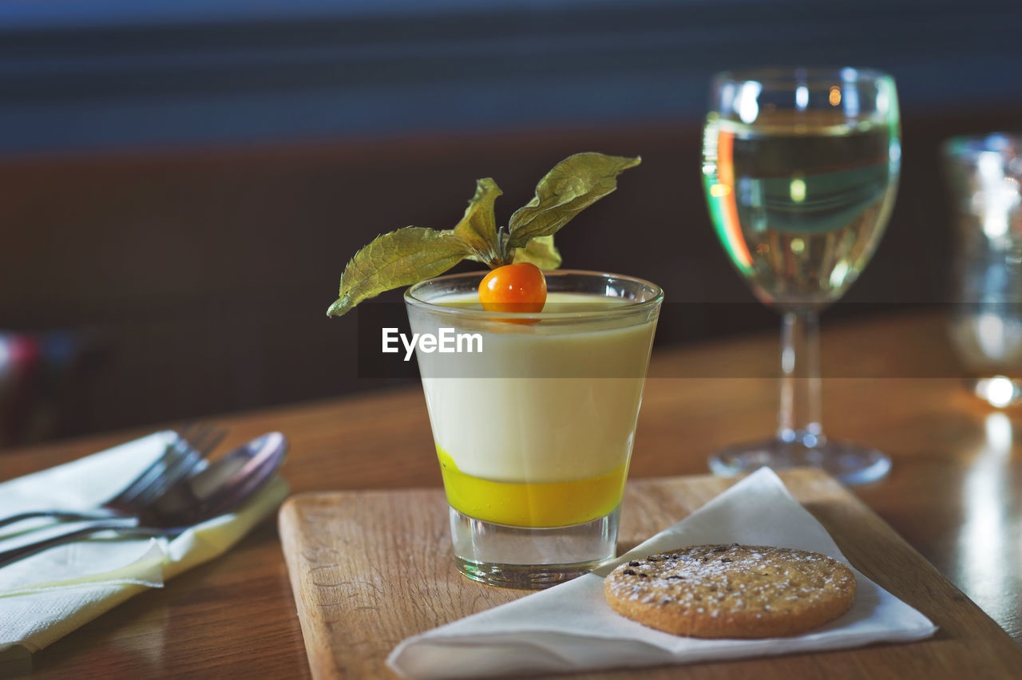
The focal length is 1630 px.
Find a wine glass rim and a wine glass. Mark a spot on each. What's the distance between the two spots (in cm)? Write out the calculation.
Wine glass rim: at (802, 75), depth ≈ 64.2 cm
Wine glass: at (802, 225), depth ≈ 61.7 cm
Gap in the image plane ≈ 6.1 cm
Depth gap = 64.2 - 61.7 = 2.5 cm
Distance = sqrt(gap in the image plane^2 + depth gap^2) = sqrt(6.1^2 + 2.5^2) = 6.6 cm
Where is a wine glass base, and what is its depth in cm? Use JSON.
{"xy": [803, 457], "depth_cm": 63.5}
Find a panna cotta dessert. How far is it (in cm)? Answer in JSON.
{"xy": [520, 373], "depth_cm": 48.7}
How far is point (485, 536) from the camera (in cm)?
50.6
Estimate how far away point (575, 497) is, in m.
0.502
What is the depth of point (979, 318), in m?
0.701
